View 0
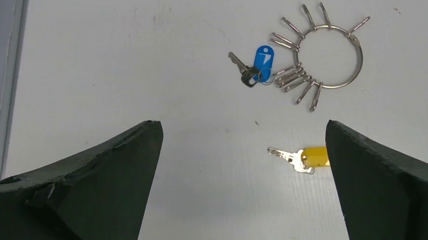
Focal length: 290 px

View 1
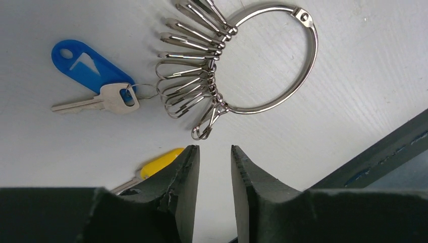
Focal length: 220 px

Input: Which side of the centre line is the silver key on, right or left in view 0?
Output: Right.
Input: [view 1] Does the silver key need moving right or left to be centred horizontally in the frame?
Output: Right.
